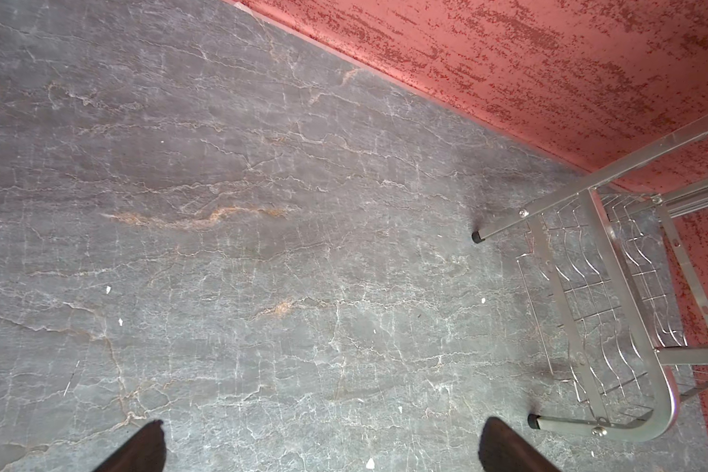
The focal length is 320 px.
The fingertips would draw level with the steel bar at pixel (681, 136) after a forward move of 20.3 centimeters.
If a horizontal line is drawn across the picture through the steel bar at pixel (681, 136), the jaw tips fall below it.
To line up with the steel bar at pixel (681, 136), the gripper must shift right.
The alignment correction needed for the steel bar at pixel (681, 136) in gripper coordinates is 28.5 centimeters to the right and 5.3 centimeters up.
